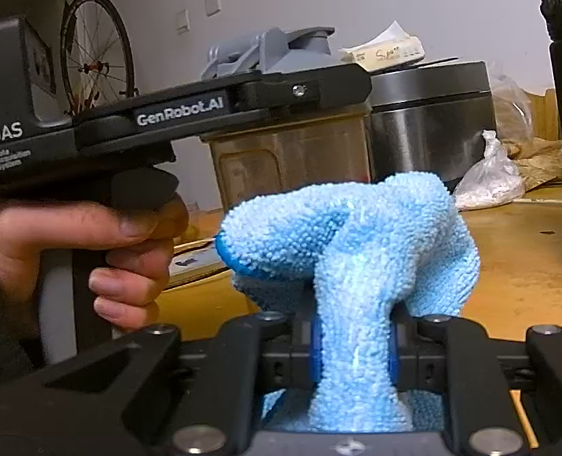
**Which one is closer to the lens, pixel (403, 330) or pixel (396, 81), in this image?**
pixel (403, 330)

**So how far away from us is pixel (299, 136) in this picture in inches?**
approx. 9.3 in

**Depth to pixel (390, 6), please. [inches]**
approx. 46.6 in

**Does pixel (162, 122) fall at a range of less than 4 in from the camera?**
no

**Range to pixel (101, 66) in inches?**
approx. 91.9 in

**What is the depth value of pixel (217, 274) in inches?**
approx. 22.4 in

